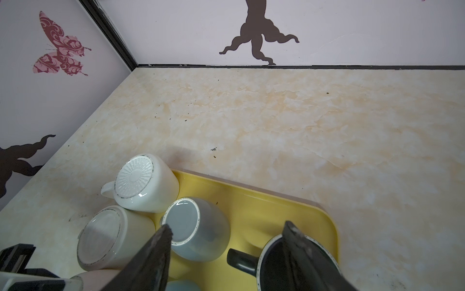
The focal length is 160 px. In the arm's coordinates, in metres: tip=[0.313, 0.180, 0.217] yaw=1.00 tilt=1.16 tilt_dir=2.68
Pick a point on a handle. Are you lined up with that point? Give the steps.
Handle: pixel (239, 260)
Where the gripper would land if it went straight down: (252, 257)
Gap right in the picture ≈ -0.016 m
Gap up in the picture ≈ -0.002 m
Picture right, in the arm's axes = (cos(yaw), sin(yaw)) = (cos(1.00), sin(1.00)) = (0.540, 0.841)
Picture up, in the arm's axes = (-sin(yaw), cos(yaw)) = (-0.841, 0.540)
Move = gap right × picture right + gap up × picture up = -0.016 × (0.540, 0.841) + (-0.002) × (-0.841, 0.540) = (-0.007, -0.015) m
Goal = tip + move = (0.313, 0.180) + (-0.007, -0.015) = (0.306, 0.165) m
Length of the move = √((-0.007)² + (-0.015)²) = 0.017 m
Lined up (within 0.02 m)? 0.017 < 0.02, so yes
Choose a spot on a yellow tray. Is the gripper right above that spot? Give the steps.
Yellow tray: pixel (257, 212)
Where the gripper would land if it went straight down: (252, 257)
Gap right in the picture ≈ 0.005 m
Gap up in the picture ≈ 0.068 m
Picture right, in the arm's axes = (cos(yaw), sin(yaw)) = (cos(1.00), sin(1.00)) = (0.540, 0.841)
Picture up, in the arm's axes = (-sin(yaw), cos(yaw)) = (-0.841, 0.540)
Move = gap right × picture right + gap up × picture up = 0.005 × (0.540, 0.841) + 0.068 × (-0.841, 0.540) = (-0.054, 0.041) m
Goal = tip + move = (0.313, 0.180) + (-0.054, 0.041) = (0.259, 0.221) m
Length of the move = √((-0.054)² + 0.041²) = 0.068 m
Lined up (within 0.02 m)? 0.068 ≥ 0.02, so no
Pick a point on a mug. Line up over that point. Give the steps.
Mug: pixel (144, 189)
Where the gripper would land if it went straight down: (252, 257)
Gap right in the picture ≈ -0.164 m
Gap up in the picture ≈ 0.087 m
Picture right, in the arm's axes = (cos(yaw), sin(yaw)) = (cos(1.00), sin(1.00)) = (0.540, 0.841)
Picture up, in the arm's axes = (-sin(yaw), cos(yaw)) = (-0.841, 0.540)
Move = gap right × picture right + gap up × picture up = -0.164 × (0.540, 0.841) + 0.087 × (-0.841, 0.540) = (-0.162, -0.091) m
Goal = tip + move = (0.313, 0.180) + (-0.162, -0.091) = (0.151, 0.089) m
Length of the move = √((-0.162)² + (-0.091)²) = 0.186 m
Already lined up (within 0.02 m)? 0.186 ≥ 0.02, so no
